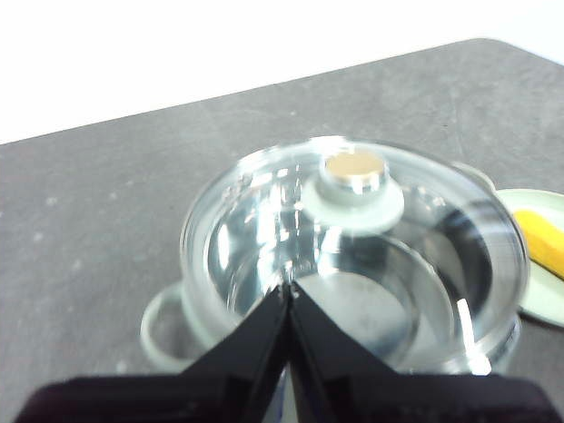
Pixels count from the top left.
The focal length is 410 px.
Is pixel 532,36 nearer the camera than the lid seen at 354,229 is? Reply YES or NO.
NO
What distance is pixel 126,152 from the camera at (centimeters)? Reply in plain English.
Seen from the camera, pixel 126,152 lies at a depth of 66.3cm.
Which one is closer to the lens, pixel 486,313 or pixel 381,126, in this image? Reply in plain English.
Comparing how far pixel 486,313 and pixel 381,126 are from the camera, the nearer is pixel 486,313.
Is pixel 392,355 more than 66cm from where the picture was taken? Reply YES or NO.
NO
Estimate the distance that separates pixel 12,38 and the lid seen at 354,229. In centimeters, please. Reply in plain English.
Going straight from pixel 12,38 to the lid seen at 354,229 covers 63.9cm.
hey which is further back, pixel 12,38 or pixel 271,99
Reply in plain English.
From the camera's viewpoint, the farther of pixel 12,38 and pixel 271,99 is pixel 271,99.
